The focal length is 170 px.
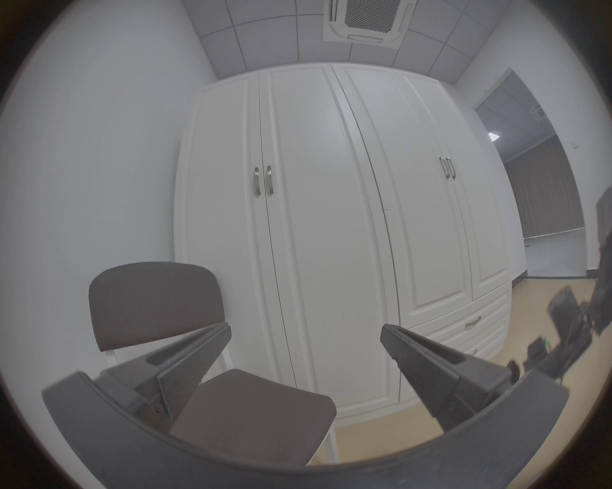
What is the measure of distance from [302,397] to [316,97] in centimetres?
106.7

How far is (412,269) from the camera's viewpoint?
1.714 feet

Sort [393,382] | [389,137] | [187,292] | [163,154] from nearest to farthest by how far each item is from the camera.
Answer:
[187,292]
[393,382]
[389,137]
[163,154]

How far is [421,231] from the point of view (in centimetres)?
53.4

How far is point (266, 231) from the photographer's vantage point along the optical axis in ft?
1.76

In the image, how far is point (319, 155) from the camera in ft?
1.84

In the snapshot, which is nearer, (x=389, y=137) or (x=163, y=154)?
(x=389, y=137)

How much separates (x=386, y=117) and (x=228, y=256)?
34.59 inches

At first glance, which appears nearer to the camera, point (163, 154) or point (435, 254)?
point (435, 254)

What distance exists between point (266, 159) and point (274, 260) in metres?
0.37

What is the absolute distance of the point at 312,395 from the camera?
1.001ft

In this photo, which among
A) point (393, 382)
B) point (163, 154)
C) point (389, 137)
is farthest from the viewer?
point (163, 154)

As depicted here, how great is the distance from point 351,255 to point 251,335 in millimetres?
435

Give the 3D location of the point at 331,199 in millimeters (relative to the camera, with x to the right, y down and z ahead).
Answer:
(88, -155, 545)

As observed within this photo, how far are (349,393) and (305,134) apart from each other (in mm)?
1009

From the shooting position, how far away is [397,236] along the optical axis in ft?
1.75

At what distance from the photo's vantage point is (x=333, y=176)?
0.55 metres

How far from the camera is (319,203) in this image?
544mm

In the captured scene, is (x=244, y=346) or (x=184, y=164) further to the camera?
(x=184, y=164)

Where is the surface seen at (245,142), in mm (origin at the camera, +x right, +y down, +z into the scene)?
(-239, -412, 571)

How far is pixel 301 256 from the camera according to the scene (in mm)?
529

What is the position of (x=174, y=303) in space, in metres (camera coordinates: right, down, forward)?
(-0.356, 0.159, 0.361)

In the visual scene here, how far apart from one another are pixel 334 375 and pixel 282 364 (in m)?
0.19
